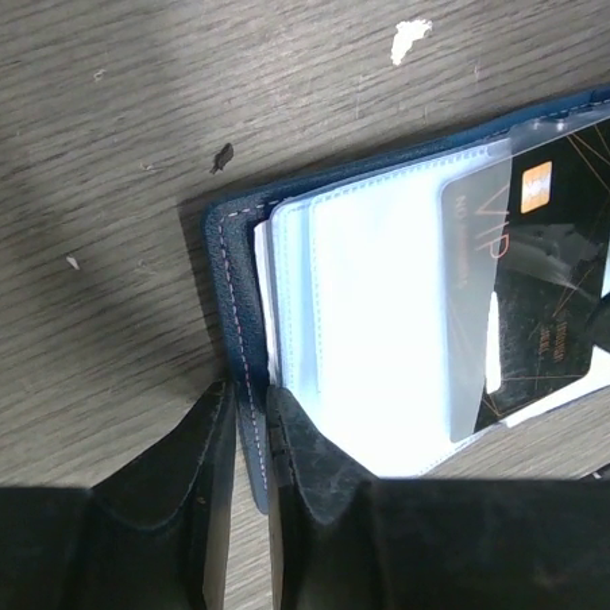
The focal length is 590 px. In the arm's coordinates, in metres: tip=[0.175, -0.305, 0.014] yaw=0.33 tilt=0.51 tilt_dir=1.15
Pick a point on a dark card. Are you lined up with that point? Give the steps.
Dark card: pixel (528, 209)
Spot straight below the gripper: (244, 397)
Error right in the picture ≈ 0.069 m
Error up in the picture ≈ 0.045 m
Picture right, in the arm's axes = (cos(yaw), sin(yaw)) = (cos(0.33), sin(0.33)) = (0.946, 0.324)
Picture up, in the arm's axes = (-sin(yaw), cos(yaw)) = (-0.324, 0.946)
Move = error right · picture right + error up · picture up = 0.069 · (0.946, 0.324) + 0.045 · (-0.324, 0.946) = (0.051, 0.065) m
Goal = tip + move = (0.175, -0.305) + (0.051, 0.065) = (0.226, -0.240) m
Length of the move = √(0.051² + 0.065²) = 0.083 m
Lined up (within 0.02 m)? 0.083 ≥ 0.02, so no
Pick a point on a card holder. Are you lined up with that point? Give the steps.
Card holder: pixel (238, 212)
Spot straight below the gripper: (244, 397)
Error right in the picture ≈ -0.002 m
Error up in the picture ≈ 0.049 m
Picture right, in the arm's axes = (cos(yaw), sin(yaw)) = (cos(0.33), sin(0.33)) = (0.946, 0.324)
Picture up, in the arm's axes = (-sin(yaw), cos(yaw)) = (-0.324, 0.946)
Move = error right · picture right + error up · picture up = -0.002 · (0.946, 0.324) + 0.049 · (-0.324, 0.946) = (-0.018, 0.046) m
Goal = tip + move = (0.175, -0.305) + (-0.018, 0.046) = (0.157, -0.259) m
Length of the move = √((-0.018)² + 0.046²) = 0.049 m
Lined up (within 0.02 m)? 0.049 ≥ 0.02, so no
